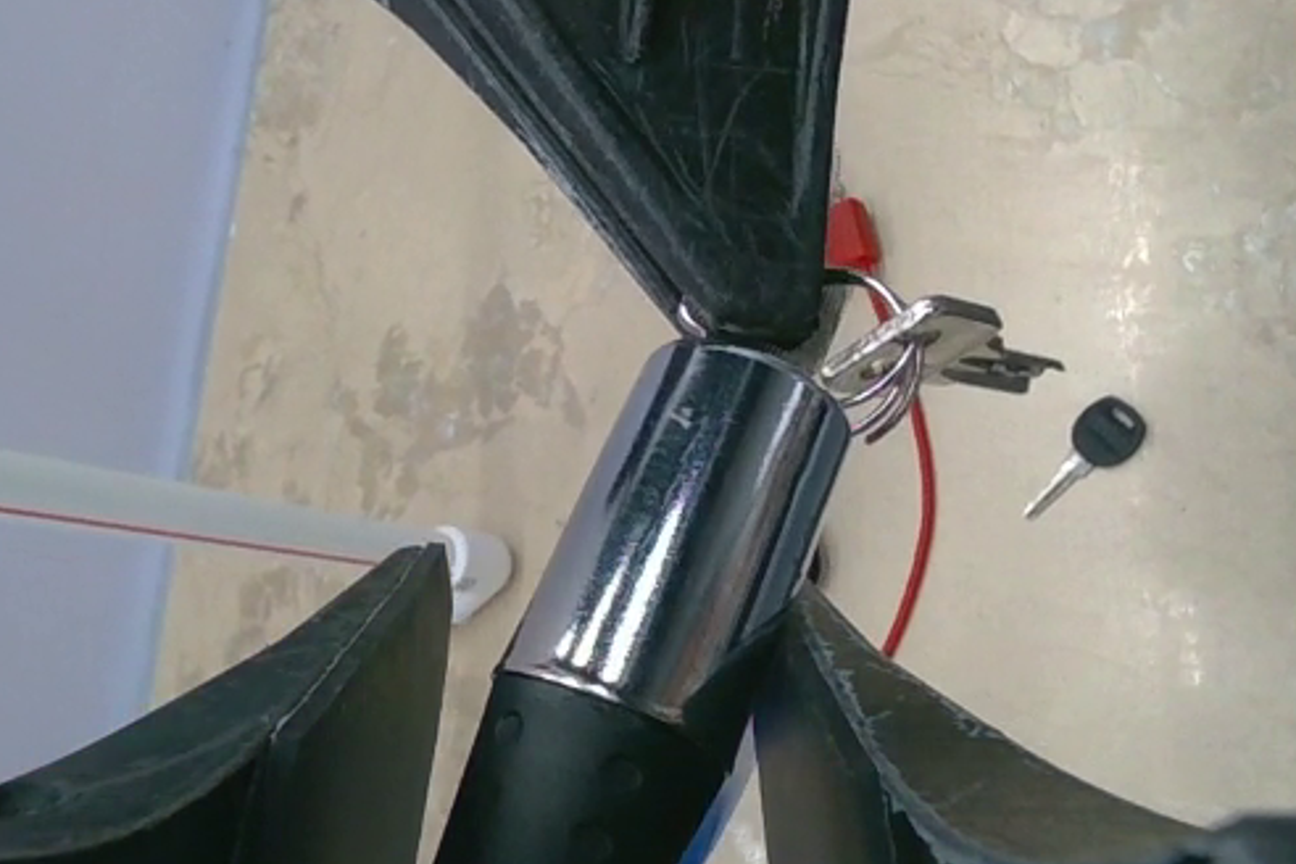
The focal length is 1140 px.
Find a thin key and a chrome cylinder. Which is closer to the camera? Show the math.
Thin key: pixel (1110, 425), depth ≈ 47.8 cm
Chrome cylinder: pixel (683, 551), depth ≈ 10.6 cm
Comparison: 10.6 < 47.8
Closer to the camera: chrome cylinder
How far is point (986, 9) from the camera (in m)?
0.560
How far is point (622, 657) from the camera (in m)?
0.102
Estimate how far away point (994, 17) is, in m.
0.557
